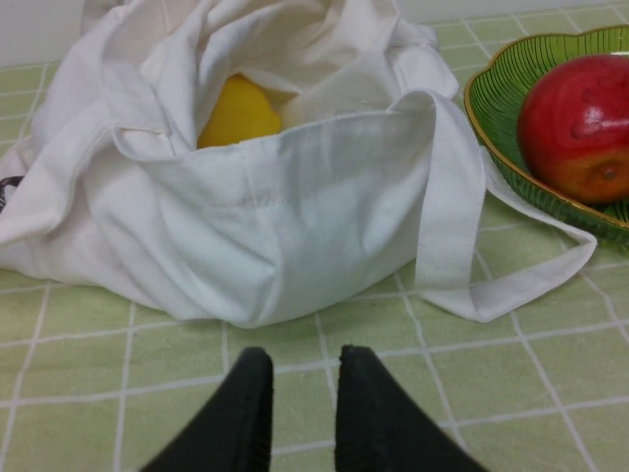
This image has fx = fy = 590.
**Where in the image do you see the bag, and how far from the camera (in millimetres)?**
(x=291, y=216), 270 mm

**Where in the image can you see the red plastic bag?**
no red plastic bag visible

